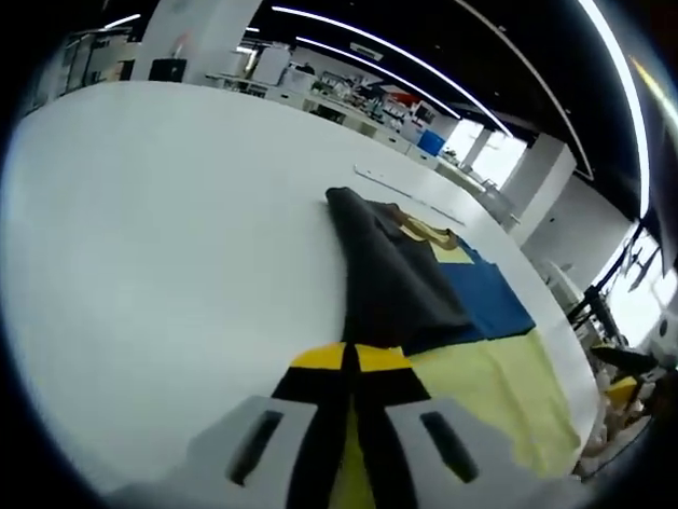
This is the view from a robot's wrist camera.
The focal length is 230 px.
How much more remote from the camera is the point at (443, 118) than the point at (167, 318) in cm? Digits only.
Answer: 524.8
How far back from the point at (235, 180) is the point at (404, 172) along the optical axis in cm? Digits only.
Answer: 38.7
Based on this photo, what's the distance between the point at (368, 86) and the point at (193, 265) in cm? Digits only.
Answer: 670.3
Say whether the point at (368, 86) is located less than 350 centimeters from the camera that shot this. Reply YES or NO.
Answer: NO
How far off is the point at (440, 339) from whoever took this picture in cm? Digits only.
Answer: 16.0
